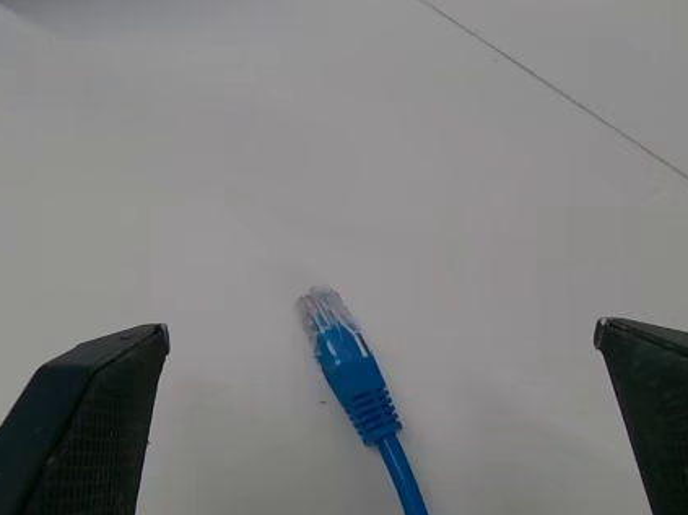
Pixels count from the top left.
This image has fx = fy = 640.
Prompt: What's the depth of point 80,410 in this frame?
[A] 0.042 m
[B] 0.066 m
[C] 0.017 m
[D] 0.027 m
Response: B

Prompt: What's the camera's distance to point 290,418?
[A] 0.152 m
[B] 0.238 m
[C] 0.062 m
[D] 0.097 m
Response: A

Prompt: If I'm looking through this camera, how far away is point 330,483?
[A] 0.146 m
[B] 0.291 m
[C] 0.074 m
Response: A

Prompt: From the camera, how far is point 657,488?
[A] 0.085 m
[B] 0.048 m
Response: A

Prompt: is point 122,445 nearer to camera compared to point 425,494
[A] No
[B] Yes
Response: B

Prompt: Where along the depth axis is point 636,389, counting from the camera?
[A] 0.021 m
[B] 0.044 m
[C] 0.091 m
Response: C

